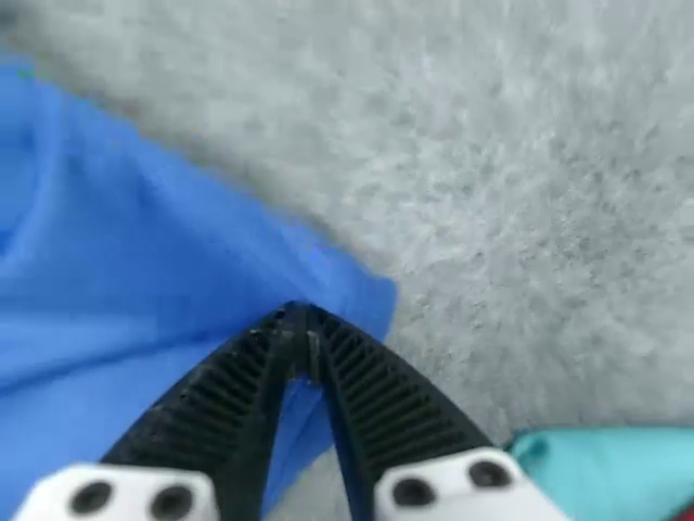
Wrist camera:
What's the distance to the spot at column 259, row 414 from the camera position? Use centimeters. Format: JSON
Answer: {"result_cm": 9.6}
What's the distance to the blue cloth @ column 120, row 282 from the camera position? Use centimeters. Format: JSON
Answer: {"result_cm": 12.0}
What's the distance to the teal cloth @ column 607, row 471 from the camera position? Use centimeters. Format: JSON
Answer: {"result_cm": 14.0}
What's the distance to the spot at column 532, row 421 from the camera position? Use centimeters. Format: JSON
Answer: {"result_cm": 15.8}
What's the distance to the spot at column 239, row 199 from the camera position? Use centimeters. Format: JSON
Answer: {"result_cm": 11.9}
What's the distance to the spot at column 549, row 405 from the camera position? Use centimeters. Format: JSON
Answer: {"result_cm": 15.8}
